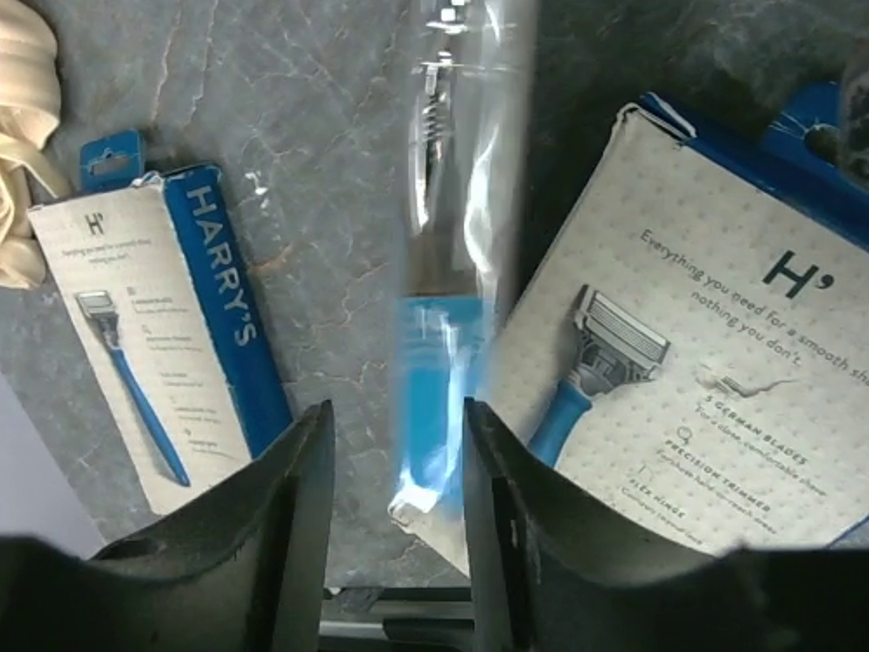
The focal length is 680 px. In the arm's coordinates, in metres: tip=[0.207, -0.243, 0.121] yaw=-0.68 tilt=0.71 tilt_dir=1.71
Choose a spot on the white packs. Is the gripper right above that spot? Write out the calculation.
White packs: at (709, 385)
Where the gripper would land: (534, 305)
Gap right in the image ≈ 0.053 m
Gap up in the image ≈ -0.012 m
Image right, in the arm's axes = (cos(yaw), sin(yaw)) = (cos(-0.68), sin(-0.68)) = (0.778, -0.629)
Image up, in the arm's axes = (-sin(yaw), cos(yaw)) = (0.629, 0.778)
Move = gap right · image right + gap up · image up = 0.053 · (0.778, -0.629) + (-0.012) · (0.629, 0.778) = (0.034, -0.043) m
New position = tip + move = (0.207, -0.243) + (0.034, -0.043) = (0.241, -0.286) m
Distance to move = √(0.034² + (-0.043)²) = 0.055 m
Lined up (within 0.02 m)? 0.055 ≥ 0.02, so no
